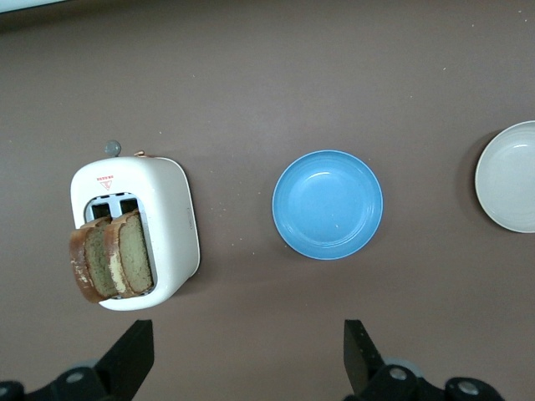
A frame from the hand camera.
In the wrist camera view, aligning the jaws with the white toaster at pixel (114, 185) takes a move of 0.21 meters left and 0.06 meters up.
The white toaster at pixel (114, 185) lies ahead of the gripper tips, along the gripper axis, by 0.29 meters.
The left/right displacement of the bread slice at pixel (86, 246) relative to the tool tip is 0.22 meters left.
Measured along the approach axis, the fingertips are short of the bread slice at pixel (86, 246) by 0.23 meters.
